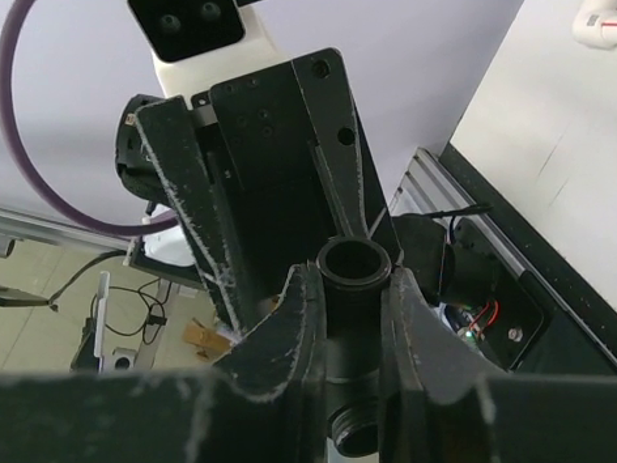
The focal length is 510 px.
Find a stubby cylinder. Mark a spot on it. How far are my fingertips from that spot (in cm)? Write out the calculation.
Where the fingertips would meet: at (358, 277), depth: about 14.9 cm
Stubby cylinder: at (354, 263), depth: about 14.3 cm
Forward = object depth - fingertip depth = 14.3 - 14.9 = -0.6 cm
Right of the fingertips: about -0.1 cm
Down from the fingertips: about -0.5 cm
Total distance = sqrt(forward^2 + right^2 + down^2) = sqrt((-0.6)^2 + (-0.1)^2 + (-0.5)^2) = 0.8 cm
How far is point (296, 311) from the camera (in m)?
0.104
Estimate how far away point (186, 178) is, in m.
0.201
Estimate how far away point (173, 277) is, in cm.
56.5
